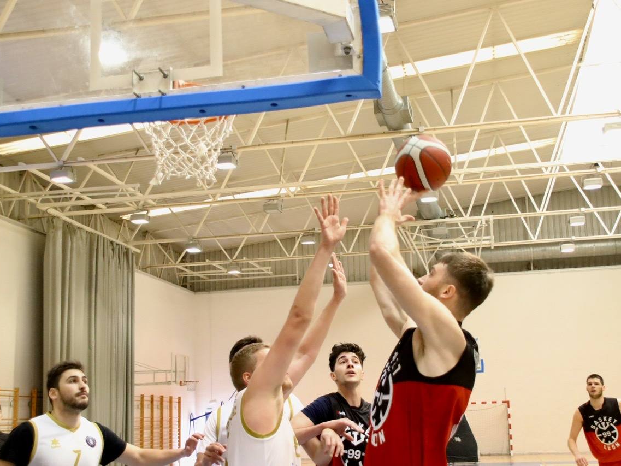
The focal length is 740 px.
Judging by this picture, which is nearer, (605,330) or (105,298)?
(105,298)

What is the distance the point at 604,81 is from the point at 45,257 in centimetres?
1186

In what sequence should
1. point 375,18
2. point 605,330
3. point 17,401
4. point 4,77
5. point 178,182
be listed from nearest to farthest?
point 375,18
point 4,77
point 17,401
point 178,182
point 605,330

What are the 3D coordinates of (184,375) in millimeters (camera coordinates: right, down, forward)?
(-3793, 4286, 22337)

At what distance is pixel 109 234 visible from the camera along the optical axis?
19189 millimetres

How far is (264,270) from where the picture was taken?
23729 millimetres

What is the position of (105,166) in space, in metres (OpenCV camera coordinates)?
(-4.25, -1.37, 15.43)

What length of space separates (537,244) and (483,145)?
18.0ft

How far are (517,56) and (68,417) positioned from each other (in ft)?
36.8

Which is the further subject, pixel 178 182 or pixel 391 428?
pixel 178 182

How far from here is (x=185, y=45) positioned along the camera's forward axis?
4176 millimetres

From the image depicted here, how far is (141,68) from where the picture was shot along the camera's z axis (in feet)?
13.2

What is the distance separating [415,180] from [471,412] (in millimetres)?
18760

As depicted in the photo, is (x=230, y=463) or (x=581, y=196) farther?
(x=581, y=196)

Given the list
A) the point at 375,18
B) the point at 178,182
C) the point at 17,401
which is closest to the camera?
the point at 375,18

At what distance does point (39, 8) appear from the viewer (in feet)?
14.3

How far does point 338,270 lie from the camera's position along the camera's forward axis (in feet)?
13.5

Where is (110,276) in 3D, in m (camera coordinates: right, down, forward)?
(-4.79, 1.03, 17.80)

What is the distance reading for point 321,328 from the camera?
13.9 ft

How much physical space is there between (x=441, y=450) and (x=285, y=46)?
2133 mm

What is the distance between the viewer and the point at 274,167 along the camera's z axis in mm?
15739

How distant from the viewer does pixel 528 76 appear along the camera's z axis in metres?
14.6

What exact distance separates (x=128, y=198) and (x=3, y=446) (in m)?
10.3
